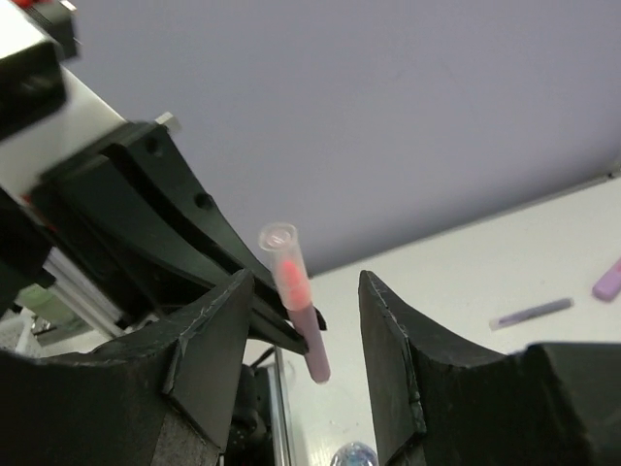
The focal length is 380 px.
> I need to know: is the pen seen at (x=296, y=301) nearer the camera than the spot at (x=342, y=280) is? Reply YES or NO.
YES
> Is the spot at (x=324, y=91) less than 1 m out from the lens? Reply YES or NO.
YES
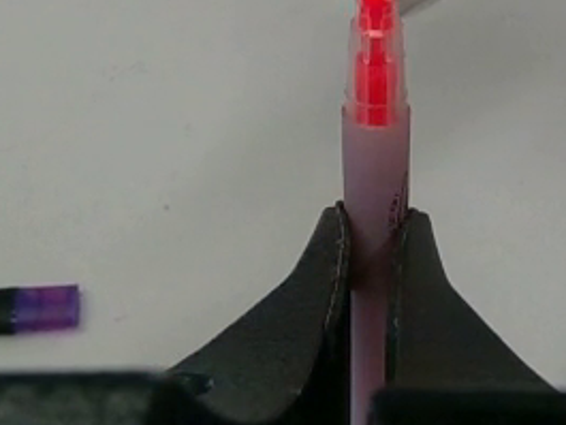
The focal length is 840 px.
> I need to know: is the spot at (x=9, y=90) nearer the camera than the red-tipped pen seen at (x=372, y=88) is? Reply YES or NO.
NO
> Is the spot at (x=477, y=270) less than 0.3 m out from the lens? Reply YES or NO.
NO
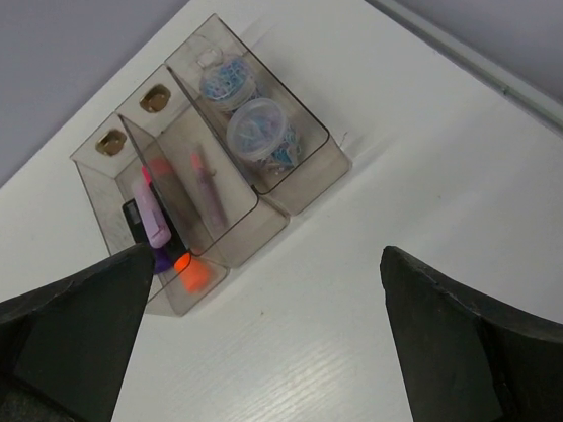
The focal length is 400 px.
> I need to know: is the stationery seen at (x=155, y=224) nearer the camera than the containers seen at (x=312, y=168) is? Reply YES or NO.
NO
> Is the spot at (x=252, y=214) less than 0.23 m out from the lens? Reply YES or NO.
NO
